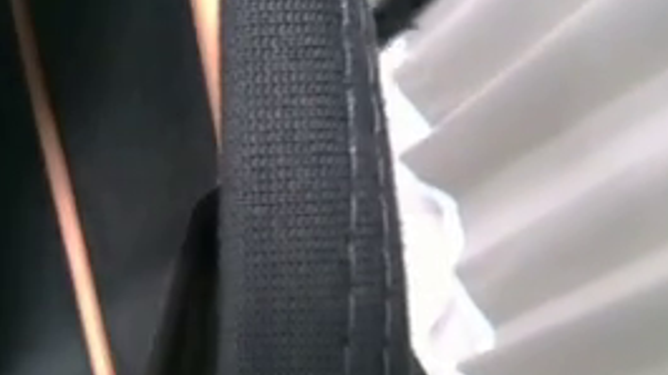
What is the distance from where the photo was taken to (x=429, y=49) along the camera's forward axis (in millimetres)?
1646

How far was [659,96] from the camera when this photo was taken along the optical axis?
1.286m

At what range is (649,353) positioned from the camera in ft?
4.146

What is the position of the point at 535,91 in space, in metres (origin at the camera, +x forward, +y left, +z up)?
(1.436, -0.321, 0.156)

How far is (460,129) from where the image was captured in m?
1.538

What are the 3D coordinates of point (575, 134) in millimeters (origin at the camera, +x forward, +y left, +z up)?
(1414, -379, 83)

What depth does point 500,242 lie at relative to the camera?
1.489 m

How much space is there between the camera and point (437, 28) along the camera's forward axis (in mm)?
1622

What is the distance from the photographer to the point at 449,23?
1603mm

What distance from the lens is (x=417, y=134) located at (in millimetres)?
1632

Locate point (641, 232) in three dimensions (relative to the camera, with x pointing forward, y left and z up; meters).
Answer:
(1.298, -0.444, -0.070)

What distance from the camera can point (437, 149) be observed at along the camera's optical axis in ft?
5.165
